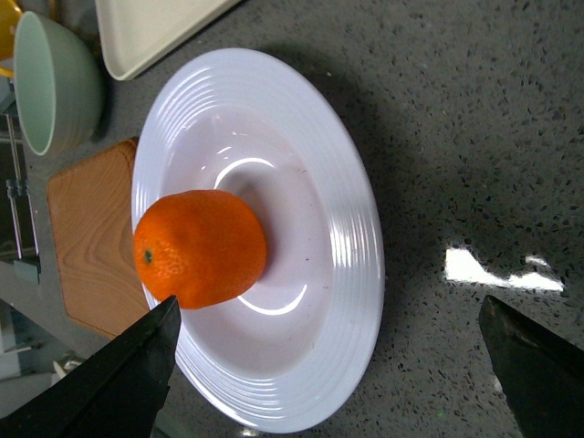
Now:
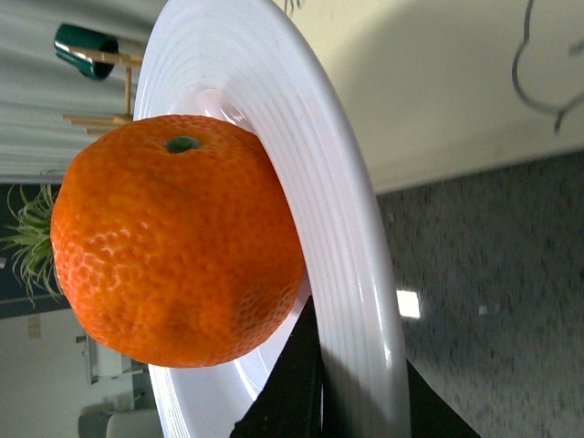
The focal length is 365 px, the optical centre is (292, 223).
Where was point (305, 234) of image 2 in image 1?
moved
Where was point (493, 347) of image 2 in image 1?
hidden
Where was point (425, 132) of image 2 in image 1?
out of view
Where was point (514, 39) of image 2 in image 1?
out of view
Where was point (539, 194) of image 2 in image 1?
out of view
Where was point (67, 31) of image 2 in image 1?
out of view
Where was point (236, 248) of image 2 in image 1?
moved
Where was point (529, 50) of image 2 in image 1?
out of view
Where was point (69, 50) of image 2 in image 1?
out of view
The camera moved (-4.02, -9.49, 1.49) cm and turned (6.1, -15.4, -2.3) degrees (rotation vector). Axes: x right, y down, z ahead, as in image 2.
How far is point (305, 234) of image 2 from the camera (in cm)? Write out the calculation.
In image 1: it moved, so can't triangulate
Depth by eye: about 7.4 cm
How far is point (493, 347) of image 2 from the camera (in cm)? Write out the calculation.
In image 1: hidden, so can't triangulate
Depth by eye: about 18.8 cm
